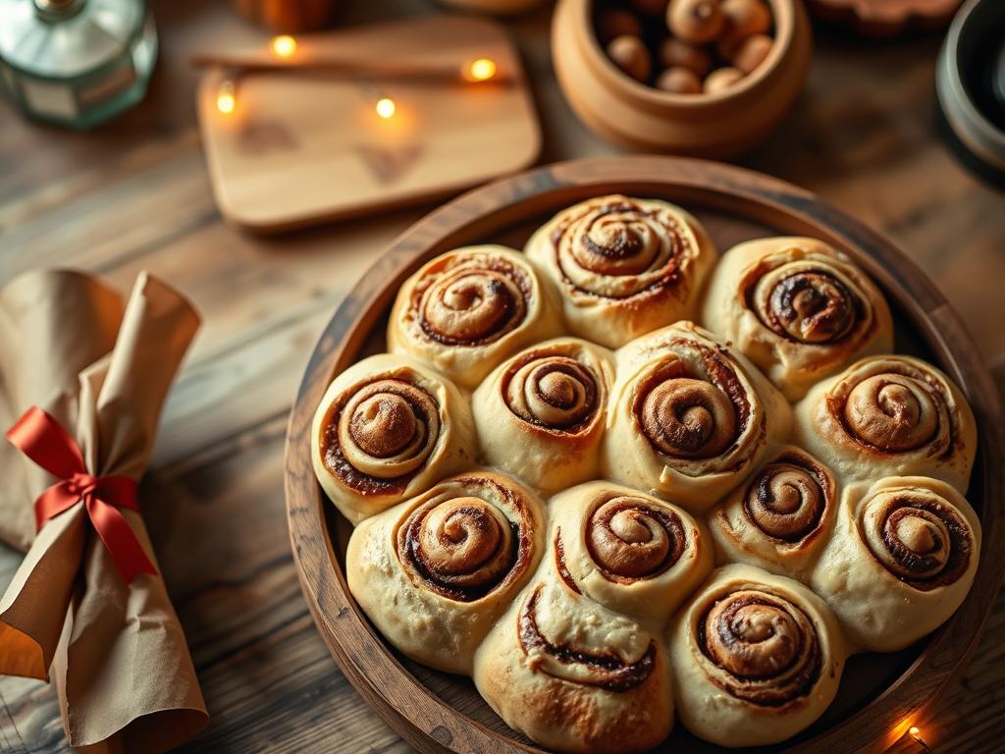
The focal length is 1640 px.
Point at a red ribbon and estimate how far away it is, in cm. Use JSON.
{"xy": [81, 489], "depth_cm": 78.2}
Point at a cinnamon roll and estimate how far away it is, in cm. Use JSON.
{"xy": [447, 565], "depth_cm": 70.2}
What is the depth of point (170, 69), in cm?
96.6
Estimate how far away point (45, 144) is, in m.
0.938
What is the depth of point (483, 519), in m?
0.705
